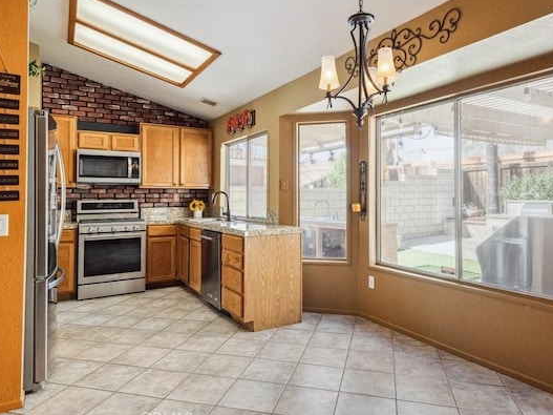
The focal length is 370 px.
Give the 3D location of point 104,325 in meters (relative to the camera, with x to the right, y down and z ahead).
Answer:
(-1.63, 1.11, 3.55)

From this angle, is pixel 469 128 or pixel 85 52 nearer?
pixel 469 128

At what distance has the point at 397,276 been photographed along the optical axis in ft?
10.9

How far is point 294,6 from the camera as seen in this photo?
2611 mm

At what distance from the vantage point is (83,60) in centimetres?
435

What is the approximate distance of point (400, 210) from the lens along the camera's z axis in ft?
11.3

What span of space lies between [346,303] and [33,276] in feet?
8.98

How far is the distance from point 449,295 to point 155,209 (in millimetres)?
4055

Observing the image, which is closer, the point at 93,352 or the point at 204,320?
the point at 93,352

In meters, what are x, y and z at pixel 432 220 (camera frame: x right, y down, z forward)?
(1.35, 0.11, 3.13)

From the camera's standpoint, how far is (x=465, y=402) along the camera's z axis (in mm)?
2135

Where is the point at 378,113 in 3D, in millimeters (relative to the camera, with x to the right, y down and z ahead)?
(989, -906, 3516)

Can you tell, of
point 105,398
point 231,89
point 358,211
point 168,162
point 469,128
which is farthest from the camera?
point 168,162

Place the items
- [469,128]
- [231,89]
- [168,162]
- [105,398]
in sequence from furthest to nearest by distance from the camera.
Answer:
[168,162] > [231,89] > [469,128] > [105,398]

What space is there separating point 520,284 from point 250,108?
11.0ft

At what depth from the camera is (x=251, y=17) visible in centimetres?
284

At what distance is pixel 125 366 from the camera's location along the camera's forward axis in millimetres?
2669

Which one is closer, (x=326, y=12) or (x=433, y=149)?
(x=326, y=12)

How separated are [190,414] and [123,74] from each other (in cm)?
397

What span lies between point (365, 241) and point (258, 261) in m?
1.10

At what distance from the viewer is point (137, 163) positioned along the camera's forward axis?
498 centimetres

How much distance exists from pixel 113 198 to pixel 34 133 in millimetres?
2942

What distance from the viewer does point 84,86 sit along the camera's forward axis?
4882 mm
